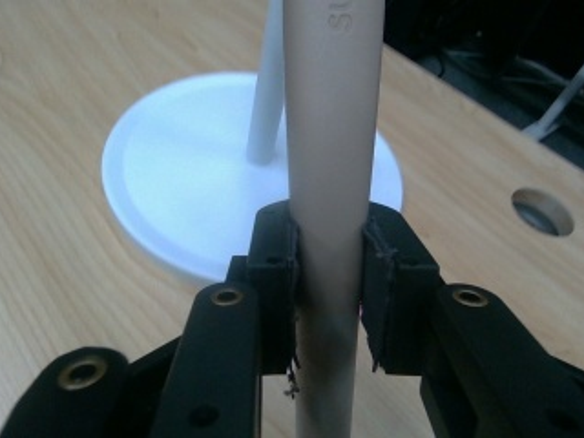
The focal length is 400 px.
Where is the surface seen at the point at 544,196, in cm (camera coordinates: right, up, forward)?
(20.7, 1.9, 32.7)

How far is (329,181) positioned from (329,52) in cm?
2.5

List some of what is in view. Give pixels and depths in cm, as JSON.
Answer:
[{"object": "handle", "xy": [329, 183], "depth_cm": 8.2}]

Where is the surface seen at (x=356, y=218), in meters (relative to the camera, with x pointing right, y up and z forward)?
(0.014, 0.000, 0.087)

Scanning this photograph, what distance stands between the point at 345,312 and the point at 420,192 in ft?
0.75

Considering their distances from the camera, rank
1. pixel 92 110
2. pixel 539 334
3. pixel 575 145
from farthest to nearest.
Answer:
pixel 575 145
pixel 92 110
pixel 539 334

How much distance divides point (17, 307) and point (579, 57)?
81.99 inches

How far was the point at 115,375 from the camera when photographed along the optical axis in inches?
2.25

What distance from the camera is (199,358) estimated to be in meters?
0.06

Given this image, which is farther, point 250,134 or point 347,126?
point 250,134

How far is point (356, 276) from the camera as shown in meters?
0.09

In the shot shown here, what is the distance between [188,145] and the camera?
0.28m

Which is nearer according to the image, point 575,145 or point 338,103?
point 338,103

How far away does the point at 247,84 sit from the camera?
1.098 feet

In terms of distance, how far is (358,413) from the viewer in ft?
0.64

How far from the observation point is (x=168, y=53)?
366mm

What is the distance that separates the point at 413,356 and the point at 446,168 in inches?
10.82

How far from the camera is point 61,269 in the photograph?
216mm
